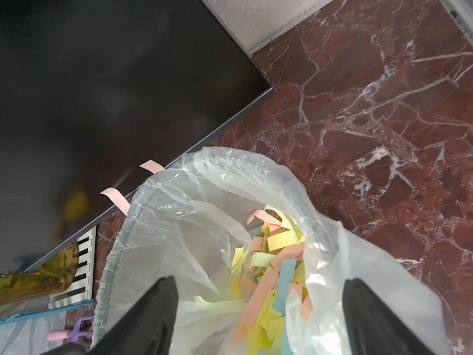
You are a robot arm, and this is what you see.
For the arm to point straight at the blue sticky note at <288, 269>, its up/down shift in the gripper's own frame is 20.3cm down.
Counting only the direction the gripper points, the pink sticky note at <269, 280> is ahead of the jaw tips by 16.7cm.
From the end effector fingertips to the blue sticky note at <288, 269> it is 26.8cm.
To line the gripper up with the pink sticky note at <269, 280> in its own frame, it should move 1.5cm right and 22.0cm down.
